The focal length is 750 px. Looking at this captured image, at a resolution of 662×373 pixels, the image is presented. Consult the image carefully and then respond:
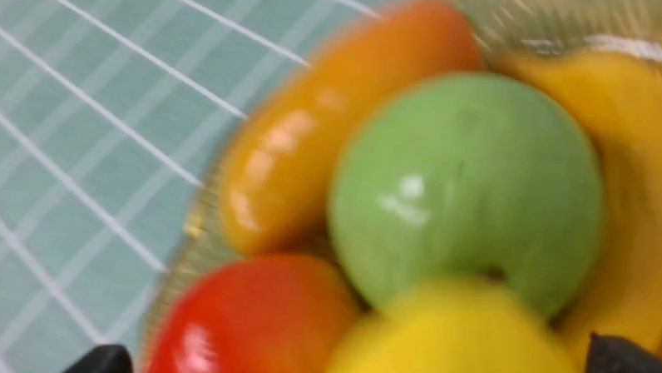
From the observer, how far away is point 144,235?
0.33m

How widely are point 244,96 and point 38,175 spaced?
4.32 inches

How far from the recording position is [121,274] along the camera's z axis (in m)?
0.32

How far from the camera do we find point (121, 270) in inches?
12.59

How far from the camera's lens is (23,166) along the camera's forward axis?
37.5cm

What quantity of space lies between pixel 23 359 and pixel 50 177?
95 mm

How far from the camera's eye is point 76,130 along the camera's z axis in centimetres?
38.0

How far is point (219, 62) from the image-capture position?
378mm

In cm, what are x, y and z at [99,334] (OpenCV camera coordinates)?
(-9.4, 6.0, 30.4)

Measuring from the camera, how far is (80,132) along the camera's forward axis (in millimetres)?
378

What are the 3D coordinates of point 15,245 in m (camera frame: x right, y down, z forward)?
(-0.146, 0.027, 0.346)

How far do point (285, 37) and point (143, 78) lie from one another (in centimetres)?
7.7

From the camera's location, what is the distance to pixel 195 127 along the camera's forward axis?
0.36 m

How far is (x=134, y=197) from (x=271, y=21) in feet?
0.38

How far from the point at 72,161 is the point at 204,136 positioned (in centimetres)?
7.0

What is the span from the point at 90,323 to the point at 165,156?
85mm

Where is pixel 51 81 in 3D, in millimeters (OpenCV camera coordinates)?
(-152, -57, 409)

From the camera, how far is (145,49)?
40.1cm
